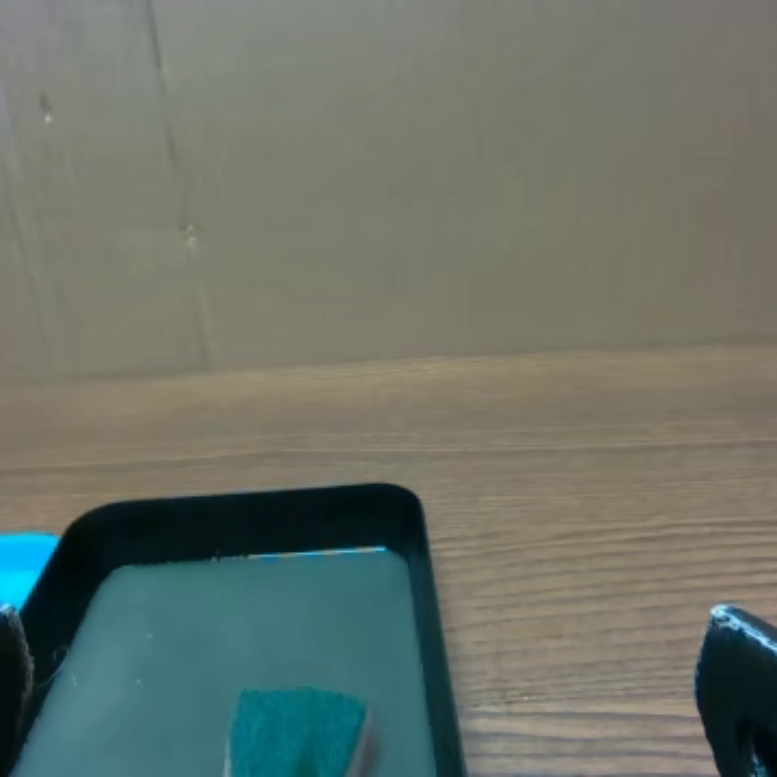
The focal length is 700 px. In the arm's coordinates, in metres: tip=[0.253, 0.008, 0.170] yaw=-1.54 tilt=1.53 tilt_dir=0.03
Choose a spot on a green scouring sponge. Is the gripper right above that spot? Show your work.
Green scouring sponge: at (301, 730)
Spot straight below the gripper: below the image
Error right in the image: about -0.033 m
Error up in the image: about 0.104 m
Image right, in the arm's axes = (cos(yaw), sin(yaw)) = (cos(-1.54), sin(-1.54)) = (0.031, -1.000)
Image up, in the arm's axes = (-sin(yaw), cos(yaw)) = (1.000, 0.031)
Move = error right * image right + error up * image up = -0.033 * (0.031, -1.000) + 0.104 * (1.000, 0.031) = (0.103, 0.036) m
Target = tip + move = (0.253, 0.008) + (0.103, 0.036) = (0.356, 0.044) m
Length of the move = sqrt(0.103^2 + 0.036^2) = 0.109 m
Lined up (within 0.02 m)? 0.109 >= 0.02, so no
